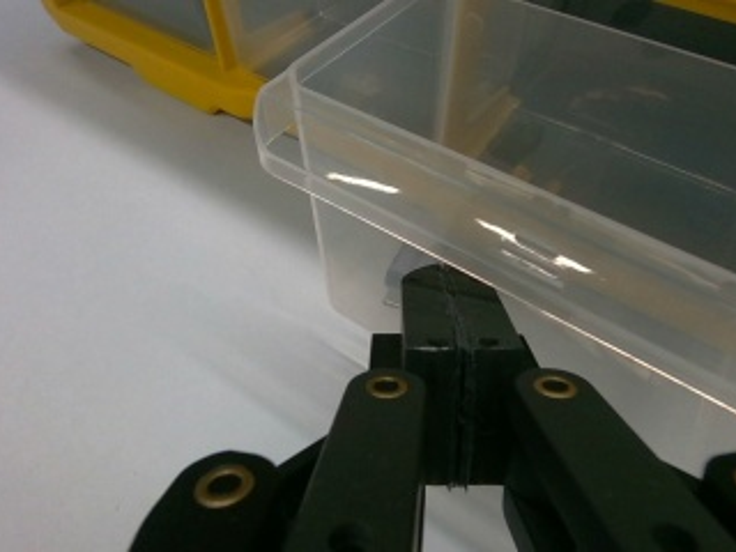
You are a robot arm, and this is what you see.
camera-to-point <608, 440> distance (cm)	6.0
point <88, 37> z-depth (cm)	28.4
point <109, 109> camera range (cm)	26.8
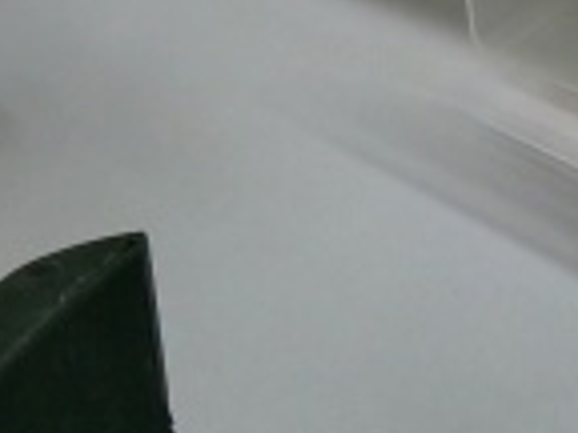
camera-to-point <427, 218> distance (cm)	22.7
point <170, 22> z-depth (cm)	32.7
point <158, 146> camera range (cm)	27.4
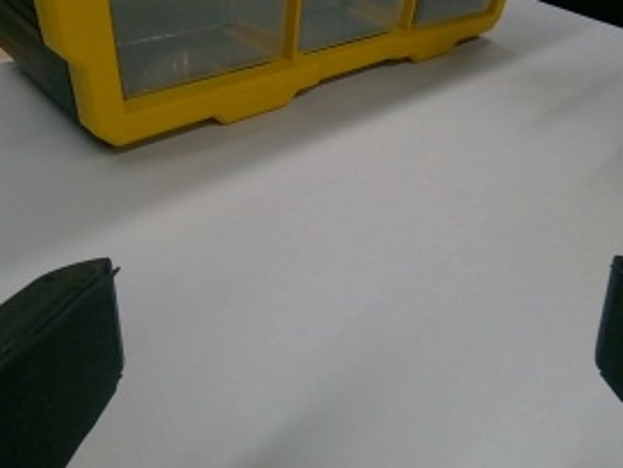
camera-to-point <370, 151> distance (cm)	29.2
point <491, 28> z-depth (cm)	46.3
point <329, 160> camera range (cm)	28.0
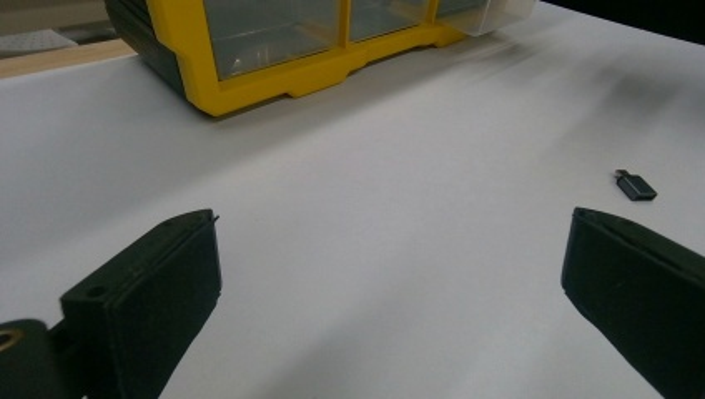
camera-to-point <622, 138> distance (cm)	28.2
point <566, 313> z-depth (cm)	16.5
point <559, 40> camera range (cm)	43.6
